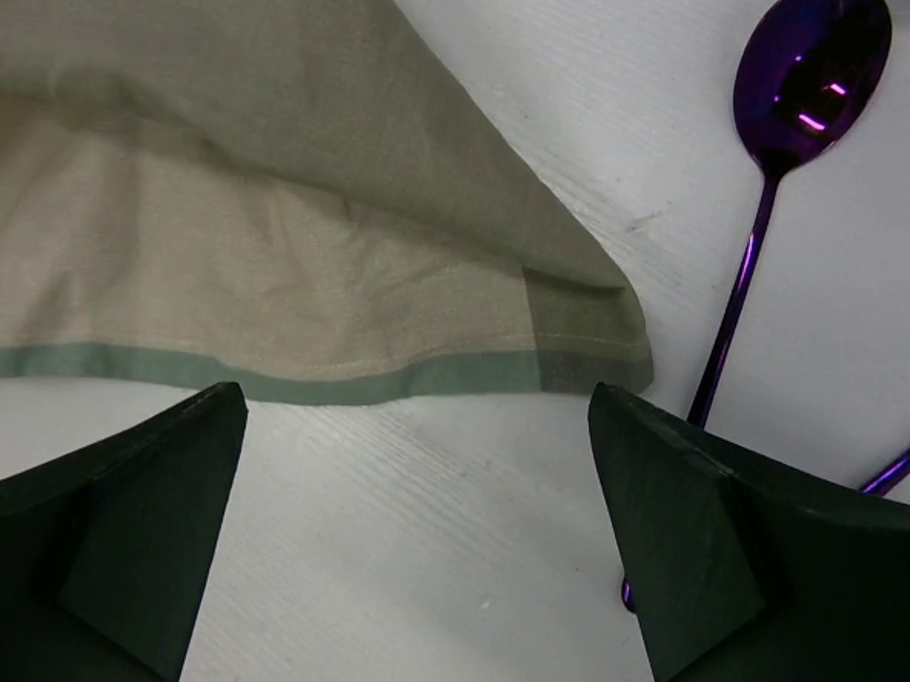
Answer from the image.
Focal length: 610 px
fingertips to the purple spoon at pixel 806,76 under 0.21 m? yep
